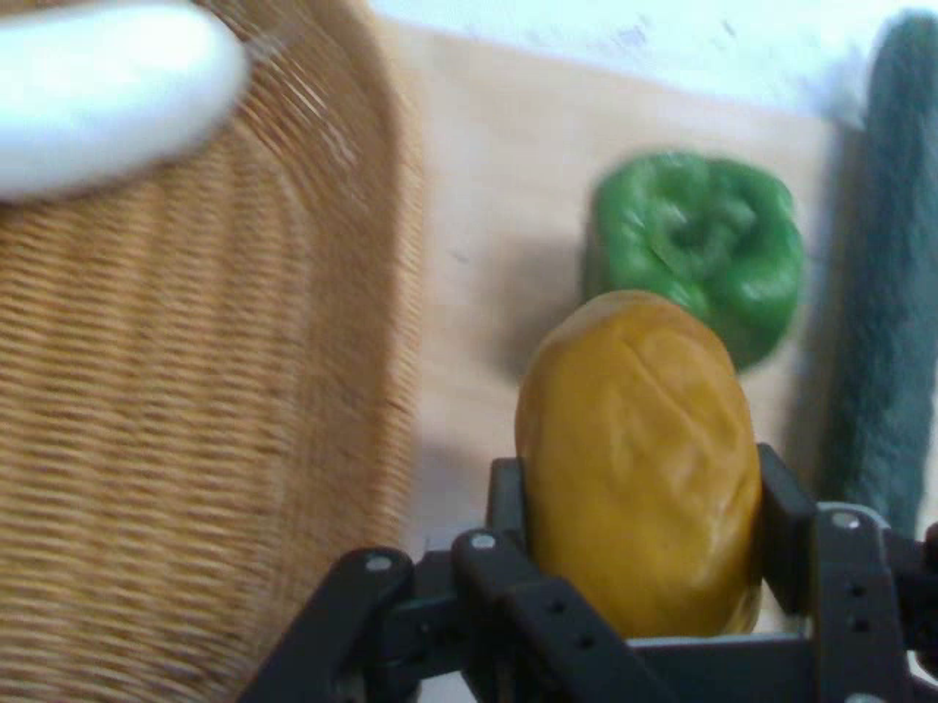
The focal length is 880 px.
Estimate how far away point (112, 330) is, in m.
0.34
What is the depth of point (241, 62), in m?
0.35
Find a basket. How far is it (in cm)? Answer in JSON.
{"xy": [192, 412], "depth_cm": 33.1}
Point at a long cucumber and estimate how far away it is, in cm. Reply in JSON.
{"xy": [893, 293], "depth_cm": 35.9}
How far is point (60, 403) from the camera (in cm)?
32.8
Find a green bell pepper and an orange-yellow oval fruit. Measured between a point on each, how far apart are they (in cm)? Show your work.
Green bell pepper: at (704, 249), depth ≈ 30.8 cm
Orange-yellow oval fruit: at (641, 456), depth ≈ 15.6 cm
Offset in the image plane ≈ 7.4 cm
Depth offset = 30.8 − 15.6 = 15.2 cm
Distance = √(offset in the image plane² + depth offset²) = √(7.4² + 15.2²) = 16.9 cm
